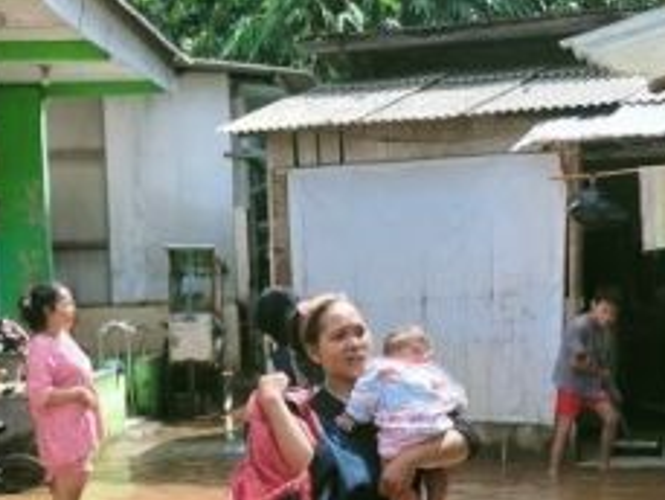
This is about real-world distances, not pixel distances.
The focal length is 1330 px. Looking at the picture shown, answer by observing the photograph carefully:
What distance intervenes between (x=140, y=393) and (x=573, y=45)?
10802 millimetres

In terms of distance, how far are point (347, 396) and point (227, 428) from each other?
397 inches

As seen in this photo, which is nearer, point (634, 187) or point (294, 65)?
point (634, 187)

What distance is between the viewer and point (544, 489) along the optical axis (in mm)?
10091

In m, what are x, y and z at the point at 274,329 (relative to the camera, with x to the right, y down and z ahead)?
(-0.21, 0.28, 4.67)

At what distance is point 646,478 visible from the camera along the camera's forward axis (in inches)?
412

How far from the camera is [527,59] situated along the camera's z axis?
13.8 metres

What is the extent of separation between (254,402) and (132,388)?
1067 centimetres

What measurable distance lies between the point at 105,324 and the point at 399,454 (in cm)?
1307

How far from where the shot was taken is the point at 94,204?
1787 cm

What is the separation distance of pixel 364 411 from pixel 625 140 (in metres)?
7.68

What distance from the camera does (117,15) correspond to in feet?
41.4

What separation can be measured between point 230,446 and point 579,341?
148 inches

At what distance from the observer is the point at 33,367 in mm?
8060

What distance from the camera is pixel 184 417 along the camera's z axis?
50.3 feet

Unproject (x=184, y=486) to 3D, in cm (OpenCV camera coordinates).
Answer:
(-117, 186, 1042)

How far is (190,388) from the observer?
51.2 feet

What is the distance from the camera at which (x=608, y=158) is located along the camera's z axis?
37.7ft

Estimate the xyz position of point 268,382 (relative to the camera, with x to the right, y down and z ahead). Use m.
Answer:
(-0.21, 0.44, 4.43)
